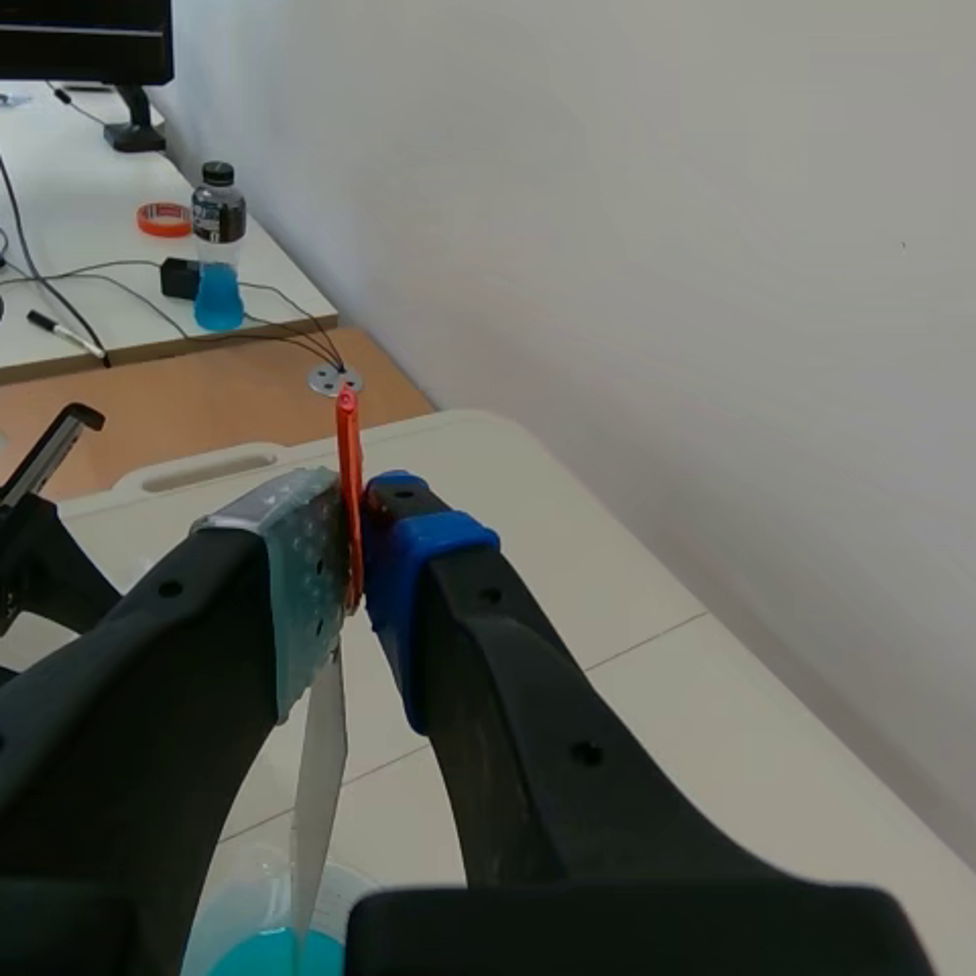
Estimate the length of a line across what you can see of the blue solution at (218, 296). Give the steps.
Physical size ≈ 9.2 cm
Opposite edges: (218, 263), (218, 330)
Size in pixels = 330 - 263 = 67 px
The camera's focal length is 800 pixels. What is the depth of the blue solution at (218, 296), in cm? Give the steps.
Distance from the camera = focal length × physical size / size in pixels = 800 × 9.2 / 67 = 109.9 cm
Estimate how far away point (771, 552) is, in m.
0.709
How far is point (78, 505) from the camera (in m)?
0.552
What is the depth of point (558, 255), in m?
0.832
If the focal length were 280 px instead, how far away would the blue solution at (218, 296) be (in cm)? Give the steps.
Distance from the camera = focal length × physical size / size in pixels = 280 × 9.2 / 67 = 38.4 cm
